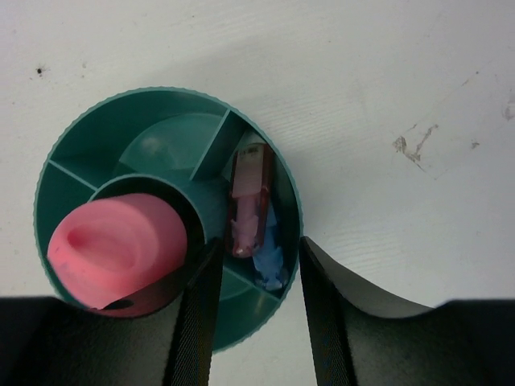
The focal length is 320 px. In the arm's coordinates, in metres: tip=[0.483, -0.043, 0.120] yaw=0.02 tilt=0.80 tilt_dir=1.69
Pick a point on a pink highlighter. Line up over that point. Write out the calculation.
Pink highlighter: at (248, 205)
Going straight down, the gripper lands at: (265, 228)
Offset right in the image ≈ -0.010 m
Offset up in the image ≈ 0.012 m
Image right, in the arm's axes = (cos(yaw), sin(yaw)) = (cos(0.02), sin(0.02)) = (1.000, 0.020)
Image up, in the arm's axes = (-sin(yaw), cos(yaw)) = (-0.020, 1.000)
Move = offset right * image right + offset up * image up = -0.010 * (1.000, 0.020) + 0.012 * (-0.020, 1.000) = (-0.010, 0.012) m
New position = tip + move = (0.483, -0.043) + (-0.010, 0.012) = (0.473, -0.031) m
Length of the move = sqrt((-0.010)^2 + 0.012^2) = 0.016 m
Lined up before moving (within 0.02 m)? 0.016 < 0.02, so yes
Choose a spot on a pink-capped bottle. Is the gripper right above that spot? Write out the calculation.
Pink-capped bottle: at (117, 249)
Going straight down, the gripper lands at: (265, 228)
Offset right in the image ≈ -0.043 m
Offset up in the image ≈ 0.005 m (measured in the arm's xy plane; from this camera angle, the point appears below the landing spot)
Image right, in the arm's axes = (cos(yaw), sin(yaw)) = (cos(0.02), sin(0.02)) = (1.000, 0.020)
Image up, in the arm's axes = (-sin(yaw), cos(yaw)) = (-0.020, 1.000)
Move = offset right * image right + offset up * image up = -0.043 * (1.000, 0.020) + 0.005 * (-0.020, 1.000) = (-0.043, 0.004) m
New position = tip + move = (0.483, -0.043) + (-0.043, 0.004) = (0.440, -0.039) m
Length of the move = sqrt((-0.043)^2 + 0.004^2) = 0.043 m
Lined up (within 0.02 m)? 0.043 >= 0.02, so no
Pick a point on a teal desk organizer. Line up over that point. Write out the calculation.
Teal desk organizer: at (48, 209)
Going straight down, the gripper lands at: (265, 228)
Offset right in the image ≈ -0.122 m
Offset up in the image ≈ 0.009 m
Image right, in the arm's axes = (cos(yaw), sin(yaw)) = (cos(0.02), sin(0.02)) = (1.000, 0.020)
Image up, in the arm's axes = (-sin(yaw), cos(yaw)) = (-0.020, 1.000)
Move = offset right * image right + offset up * image up = -0.122 * (1.000, 0.020) + 0.009 * (-0.020, 1.000) = (-0.122, 0.007) m
New position = tip + move = (0.483, -0.043) + (-0.122, 0.007) = (0.361, -0.036) m
Length of the move = sqrt((-0.122)^2 + 0.007^2) = 0.122 m
Lined up before moving (within 0.02 m)? 0.122 >= 0.02, so no
